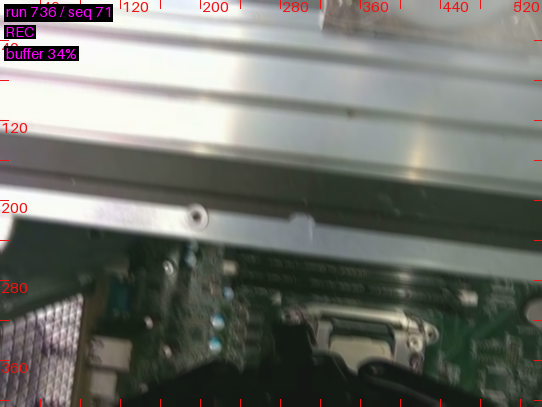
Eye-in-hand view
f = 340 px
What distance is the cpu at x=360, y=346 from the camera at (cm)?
Roughly 21.0 centimeters.
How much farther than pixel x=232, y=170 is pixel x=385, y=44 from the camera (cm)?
Roughly 17.6 centimeters.
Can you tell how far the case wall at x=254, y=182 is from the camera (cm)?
Roughly 7.3 centimeters.
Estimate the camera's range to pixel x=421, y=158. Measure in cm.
Roughly 24.5 centimeters.
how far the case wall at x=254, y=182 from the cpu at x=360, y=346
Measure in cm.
Roughly 17.6 centimeters.
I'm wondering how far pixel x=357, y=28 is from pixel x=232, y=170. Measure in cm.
Roughly 22.3 centimeters.
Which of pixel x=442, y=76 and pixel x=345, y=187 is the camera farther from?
Pixel x=442, y=76.
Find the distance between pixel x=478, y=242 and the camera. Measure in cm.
Roughly 7.2 centimeters.
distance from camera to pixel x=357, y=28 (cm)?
Roughly 24.4 centimeters.
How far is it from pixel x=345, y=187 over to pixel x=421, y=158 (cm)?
Roughly 20.0 centimeters.
